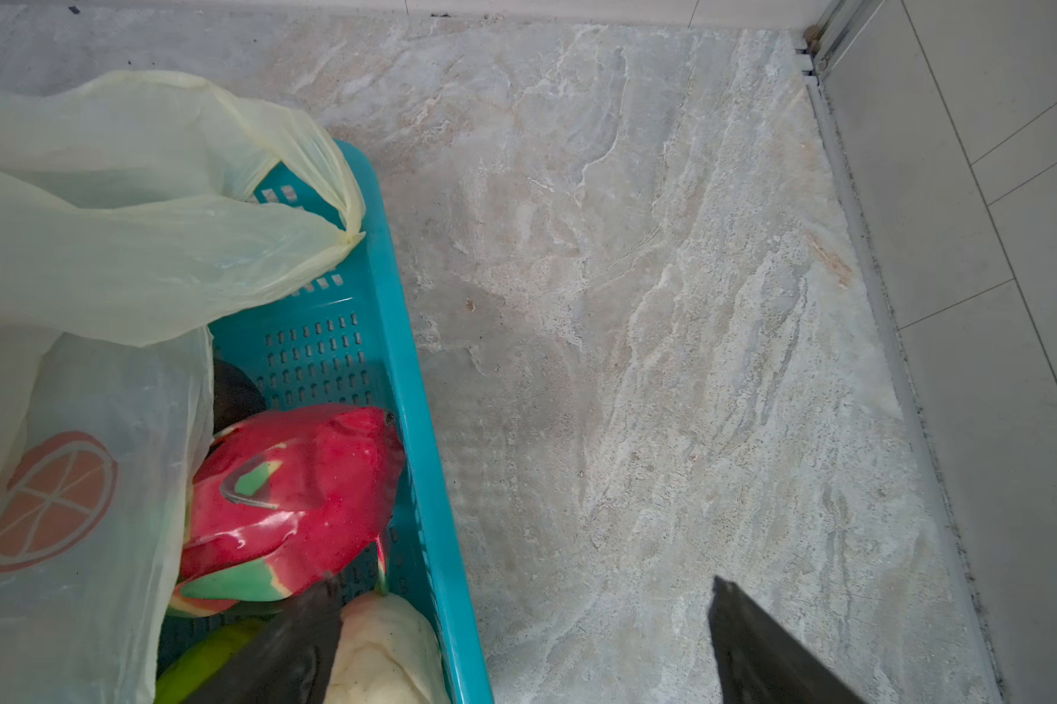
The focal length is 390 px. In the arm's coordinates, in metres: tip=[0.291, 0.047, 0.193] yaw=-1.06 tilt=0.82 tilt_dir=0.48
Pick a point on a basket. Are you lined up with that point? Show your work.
Basket: pixel (324, 345)
Going straight down, the gripper lands at: (519, 546)
Error right in the image: about -0.145 m
Error up in the image: about 0.125 m
Image right, in the arm's axes = (cos(yaw), sin(yaw)) = (cos(-1.06), sin(-1.06)) = (0.489, -0.872)
Image up, in the arm's axes = (-sin(yaw), cos(yaw)) = (0.872, 0.489)
Move = error right * image right + error up * image up = -0.145 * (0.489, -0.872) + 0.125 * (0.872, 0.489) = (0.038, 0.188) m
New position = tip + move = (0.291, 0.047) + (0.038, 0.188) = (0.329, 0.235) m
Length of the move = sqrt(0.038^2 + 0.188^2) = 0.192 m
Lined up (within 0.02 m)? 0.192 >= 0.02, so no
